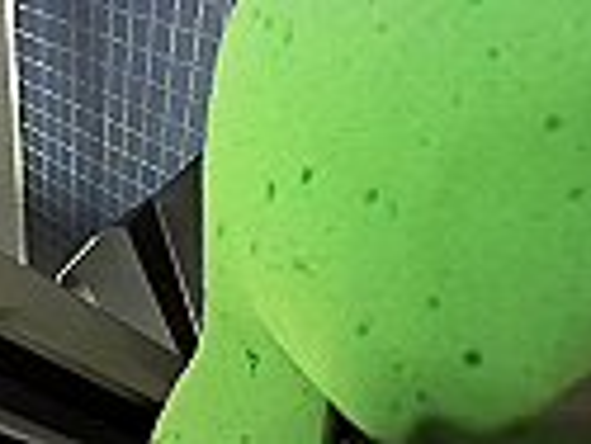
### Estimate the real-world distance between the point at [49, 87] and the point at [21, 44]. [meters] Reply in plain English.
Just about 0.123 m.

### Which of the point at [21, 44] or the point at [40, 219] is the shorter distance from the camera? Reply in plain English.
The point at [21, 44], it seems.

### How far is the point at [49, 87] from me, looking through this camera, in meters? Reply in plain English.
Maybe 0.922 m.

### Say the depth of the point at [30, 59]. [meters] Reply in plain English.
About 0.930 m.

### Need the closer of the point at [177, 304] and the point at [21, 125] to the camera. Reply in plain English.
The point at [177, 304], I think.

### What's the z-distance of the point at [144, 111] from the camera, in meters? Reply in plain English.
Somewhere near 0.796 m.

